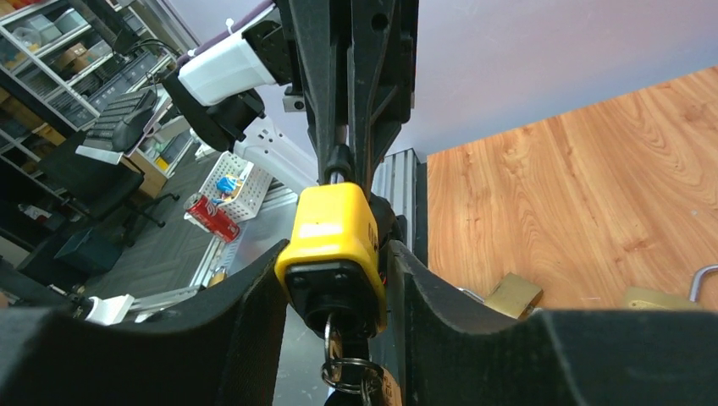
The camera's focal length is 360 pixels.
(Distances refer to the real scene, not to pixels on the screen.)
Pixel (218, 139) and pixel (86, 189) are 139.9 in apart.
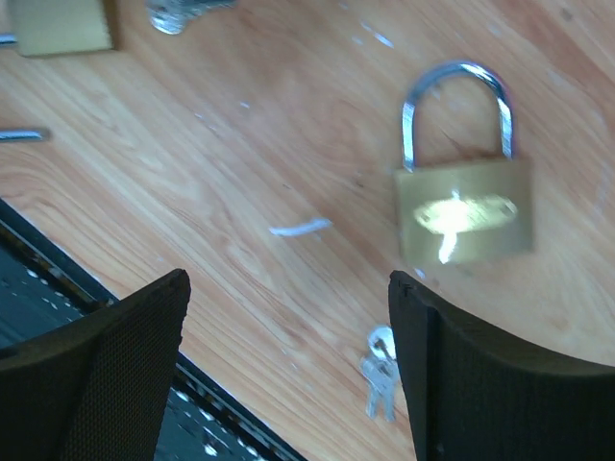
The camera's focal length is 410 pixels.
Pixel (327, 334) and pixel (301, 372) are 1.2 in apart.
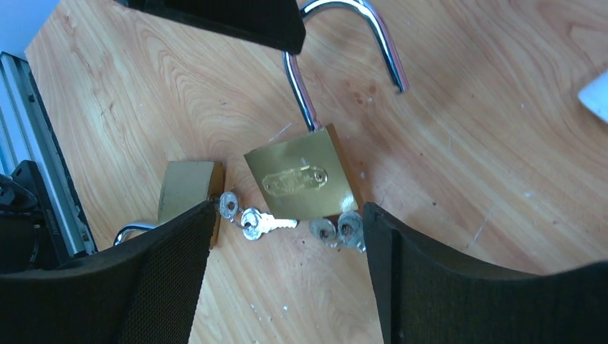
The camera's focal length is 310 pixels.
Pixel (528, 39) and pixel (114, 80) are 14.4 in apart.
